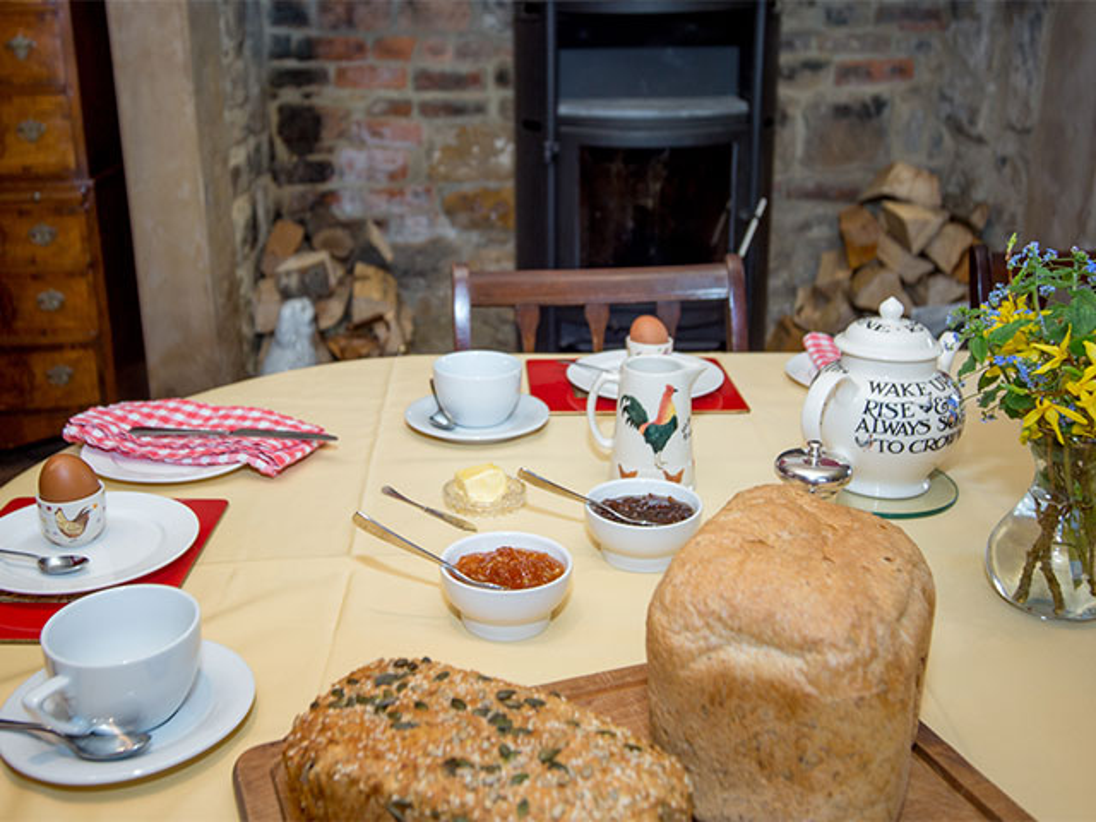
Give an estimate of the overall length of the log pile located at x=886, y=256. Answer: 0.50 metres
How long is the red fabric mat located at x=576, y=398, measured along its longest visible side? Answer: 0.24 metres
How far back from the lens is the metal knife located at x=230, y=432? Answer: 1.69 metres
